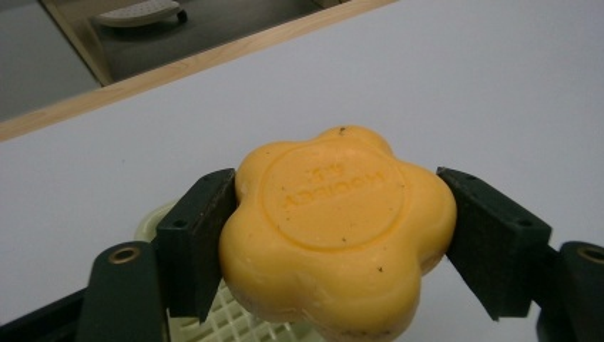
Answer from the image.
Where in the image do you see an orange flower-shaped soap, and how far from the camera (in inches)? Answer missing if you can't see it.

<338, 230>, 2.8 inches

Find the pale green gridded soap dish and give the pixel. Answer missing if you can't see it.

<221, 321>

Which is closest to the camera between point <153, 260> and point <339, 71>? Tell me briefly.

Point <153, 260>, it seems.

